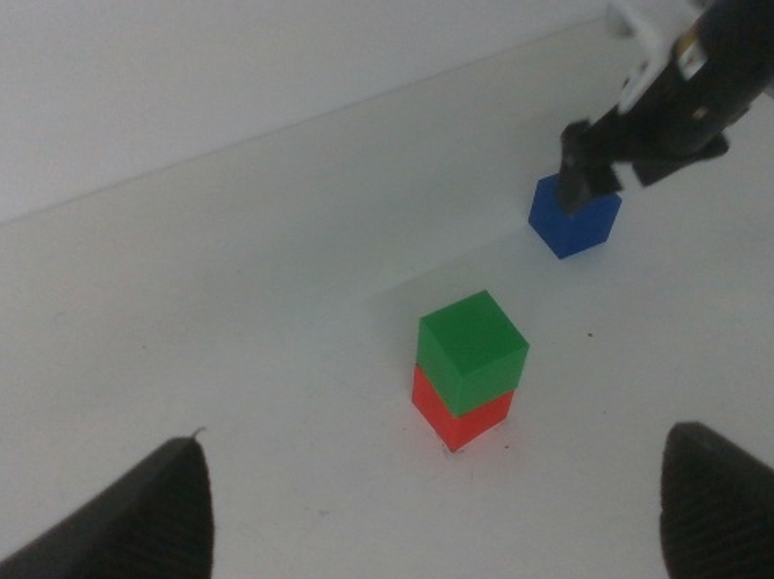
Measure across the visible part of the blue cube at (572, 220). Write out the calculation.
Actual size ≈ 6.8 cm
Endpoints: (533, 209), (609, 232)
Size in the image = √((609 − 533)² + (232 − 209)²) = 79 px
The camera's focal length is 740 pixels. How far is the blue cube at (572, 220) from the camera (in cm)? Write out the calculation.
Depth = focal length × actual size / size in the image = 740 × 6.8 / 79 = 63.7 cm
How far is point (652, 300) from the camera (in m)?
0.612
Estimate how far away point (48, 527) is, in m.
0.478
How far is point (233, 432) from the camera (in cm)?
52.3
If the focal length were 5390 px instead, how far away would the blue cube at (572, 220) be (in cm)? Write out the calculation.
Depth = focal length × actual size / size in the image = 5390 × 6.8 / 79 = 463.9 cm
